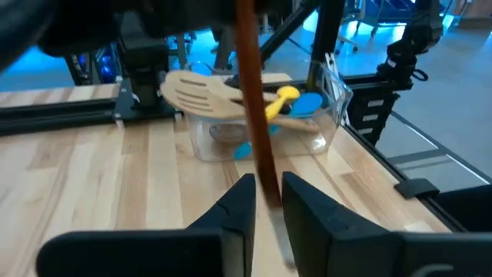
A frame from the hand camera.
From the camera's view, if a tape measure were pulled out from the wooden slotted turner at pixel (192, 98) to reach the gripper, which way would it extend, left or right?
Right
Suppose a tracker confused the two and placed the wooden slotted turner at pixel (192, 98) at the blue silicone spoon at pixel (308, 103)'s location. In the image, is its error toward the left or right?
Right
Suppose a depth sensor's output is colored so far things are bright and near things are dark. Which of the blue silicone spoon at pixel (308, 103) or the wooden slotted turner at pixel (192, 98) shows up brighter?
The blue silicone spoon
